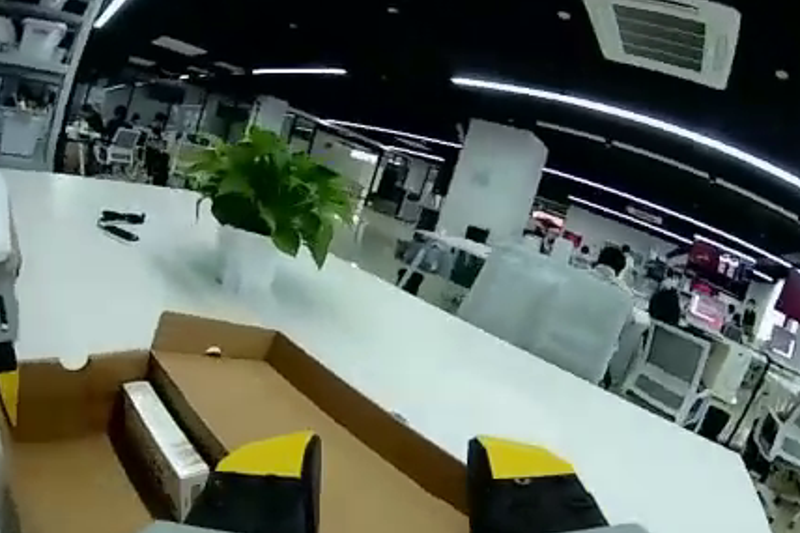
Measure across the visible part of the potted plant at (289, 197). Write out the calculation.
Physical span ≈ 26.1 cm
Edges: (217, 222), (343, 179)
Span in pixels = √((343 − 217)² + (222 − 179)²) = 133 px
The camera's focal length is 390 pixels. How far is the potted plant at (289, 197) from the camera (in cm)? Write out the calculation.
Depth = focal length × physical span / span in pixels = 390 × 26.1 / 133 = 76.5 cm
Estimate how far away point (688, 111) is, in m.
2.423
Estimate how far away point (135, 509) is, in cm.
21.7
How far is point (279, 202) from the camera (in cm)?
71.0
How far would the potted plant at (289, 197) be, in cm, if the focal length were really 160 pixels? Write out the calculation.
Depth = focal length × physical span / span in pixels = 160 × 26.1 / 133 = 31.4 cm
